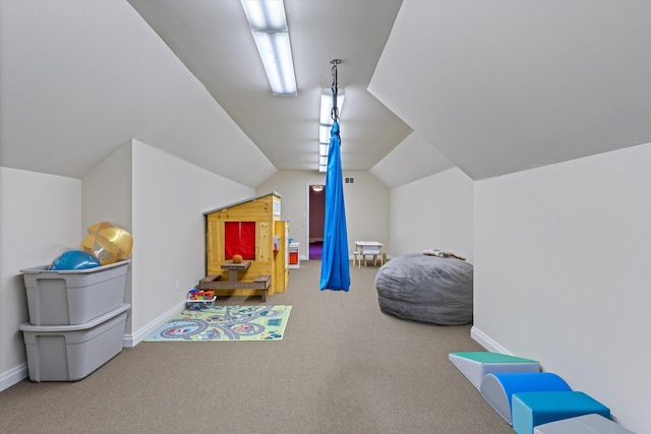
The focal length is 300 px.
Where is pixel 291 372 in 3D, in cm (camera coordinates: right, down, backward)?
(-28, 129, -252)

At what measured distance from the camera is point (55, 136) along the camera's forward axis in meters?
2.37

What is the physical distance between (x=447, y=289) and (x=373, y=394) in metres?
1.83

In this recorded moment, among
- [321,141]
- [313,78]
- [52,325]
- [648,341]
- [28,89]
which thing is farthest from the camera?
[321,141]

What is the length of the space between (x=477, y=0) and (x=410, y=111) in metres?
1.43

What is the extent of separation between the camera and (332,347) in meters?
3.02

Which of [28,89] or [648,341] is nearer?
[648,341]

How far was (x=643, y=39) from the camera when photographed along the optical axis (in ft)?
3.89

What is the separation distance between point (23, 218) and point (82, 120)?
89 cm

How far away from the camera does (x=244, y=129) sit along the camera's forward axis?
16.5ft

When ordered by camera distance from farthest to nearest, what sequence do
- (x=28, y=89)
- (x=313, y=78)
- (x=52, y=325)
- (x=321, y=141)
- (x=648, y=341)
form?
(x=321, y=141) → (x=313, y=78) → (x=52, y=325) → (x=28, y=89) → (x=648, y=341)

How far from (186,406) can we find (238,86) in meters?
2.99

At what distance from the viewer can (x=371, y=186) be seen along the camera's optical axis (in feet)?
30.7

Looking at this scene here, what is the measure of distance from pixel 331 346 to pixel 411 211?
16.2 ft

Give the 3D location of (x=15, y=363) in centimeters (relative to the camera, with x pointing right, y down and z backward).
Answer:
(-238, 113, -234)

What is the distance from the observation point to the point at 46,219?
2586 millimetres

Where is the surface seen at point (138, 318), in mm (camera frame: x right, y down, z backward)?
(-1898, 1034, -3098)

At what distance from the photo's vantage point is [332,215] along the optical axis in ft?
8.64

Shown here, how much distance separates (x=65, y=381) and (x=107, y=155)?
197 cm

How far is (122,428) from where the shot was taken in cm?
183

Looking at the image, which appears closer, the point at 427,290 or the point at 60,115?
the point at 60,115

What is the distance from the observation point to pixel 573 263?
6.44 feet
